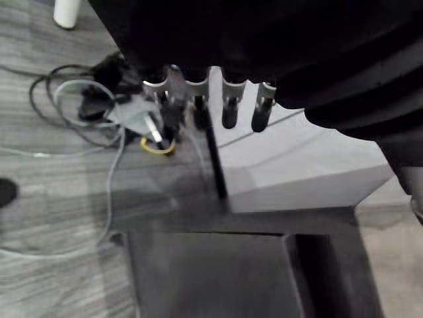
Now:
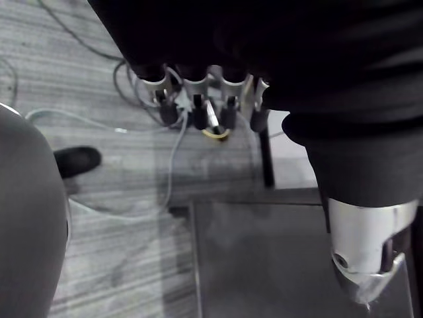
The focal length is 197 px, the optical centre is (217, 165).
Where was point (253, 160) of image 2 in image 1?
[203, 173]
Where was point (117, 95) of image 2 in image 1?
[36, 116]
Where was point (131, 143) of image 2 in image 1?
[56, 169]
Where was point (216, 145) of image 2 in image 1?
[161, 161]
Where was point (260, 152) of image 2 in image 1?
[210, 163]
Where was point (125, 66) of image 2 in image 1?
[43, 82]
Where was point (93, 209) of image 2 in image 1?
[12, 250]
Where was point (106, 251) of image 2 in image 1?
[33, 298]
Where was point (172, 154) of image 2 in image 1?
[109, 176]
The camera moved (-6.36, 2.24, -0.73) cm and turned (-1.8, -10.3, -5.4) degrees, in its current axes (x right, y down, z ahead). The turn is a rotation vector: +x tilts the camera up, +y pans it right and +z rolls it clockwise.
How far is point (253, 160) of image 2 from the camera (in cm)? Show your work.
Match in image 1: (203, 173)
Lens distortion: small
Without the rotation = (203, 173) rotated by (1.8, 10.3, 5.4) degrees = (238, 167)
Shift in x = 238 - 253 = -15 px
Pixels from centre = 238 - 217 = 21 px
Depth = (focal length · move right - pixels from centre · move ahead) / shift = (197 · (-6.36) - 21 · (-0.73)) / (-15) = (-1252.92 - (-15.33)) / (-15) = -1237.59 / (-15) = 82.5 cm
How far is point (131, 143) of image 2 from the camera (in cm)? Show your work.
Match in image 1: (56, 169)
Lens distortion: small
Without the rotation = (56, 169) rotated by (1.8, 10.3, 5.4) degrees = (108, 151)
Shift in x = 108 - 131 = -23 px
Pixels from centre = 108 - 217 = -109 px
Depth = (focal length · move right - pixels from centre · move ahead) / shift = (197 · (-6.36) - (-109) · (-0.73)) / (-23) = (-1252.92 - 79.57) / (-23) = -1332.49 / (-23) = 57.9 cm
